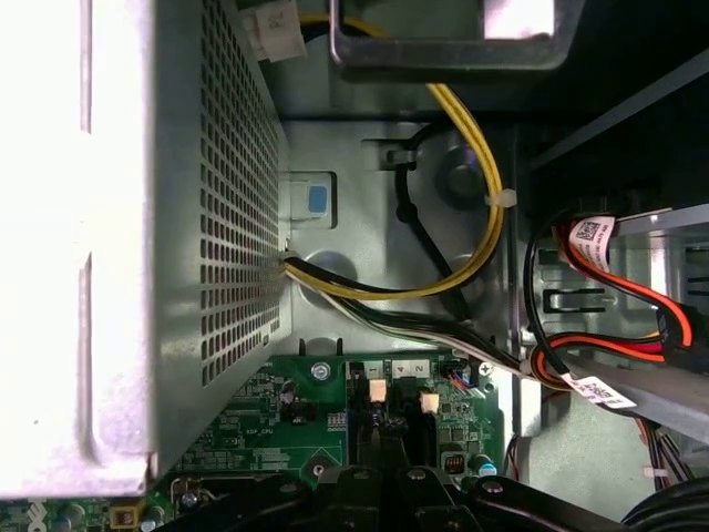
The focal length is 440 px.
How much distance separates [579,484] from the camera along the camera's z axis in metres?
0.211

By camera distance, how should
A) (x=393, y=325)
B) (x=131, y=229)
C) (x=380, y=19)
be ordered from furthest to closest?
1. (x=393, y=325)
2. (x=380, y=19)
3. (x=131, y=229)

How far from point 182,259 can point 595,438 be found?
0.731 feet

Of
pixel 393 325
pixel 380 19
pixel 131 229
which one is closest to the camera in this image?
pixel 131 229

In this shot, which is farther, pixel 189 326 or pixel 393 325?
pixel 393 325

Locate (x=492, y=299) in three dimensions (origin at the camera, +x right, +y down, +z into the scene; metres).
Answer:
(0.065, 0.013, 0.206)

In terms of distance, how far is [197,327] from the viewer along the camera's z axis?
6.8 cm

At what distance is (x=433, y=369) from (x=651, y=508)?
0.293ft

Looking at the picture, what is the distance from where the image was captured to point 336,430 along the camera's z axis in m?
0.193

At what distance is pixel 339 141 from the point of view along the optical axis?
20.6 cm

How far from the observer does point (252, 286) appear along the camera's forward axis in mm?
113

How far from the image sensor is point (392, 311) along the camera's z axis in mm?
201

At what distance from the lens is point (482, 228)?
8.15 inches

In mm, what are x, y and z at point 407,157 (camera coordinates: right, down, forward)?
(25, -53, 202)

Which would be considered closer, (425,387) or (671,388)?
(671,388)

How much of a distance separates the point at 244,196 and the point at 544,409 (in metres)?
0.181

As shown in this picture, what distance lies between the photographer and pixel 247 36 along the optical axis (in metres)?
0.108

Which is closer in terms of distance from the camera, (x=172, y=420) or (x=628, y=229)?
(x=172, y=420)

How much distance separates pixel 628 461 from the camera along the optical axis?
213mm

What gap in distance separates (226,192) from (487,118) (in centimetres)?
15.0

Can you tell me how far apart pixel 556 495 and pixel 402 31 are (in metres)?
0.214

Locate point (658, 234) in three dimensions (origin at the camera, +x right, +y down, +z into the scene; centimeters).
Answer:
(9.6, -1.2, 13.6)

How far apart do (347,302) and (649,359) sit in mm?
106
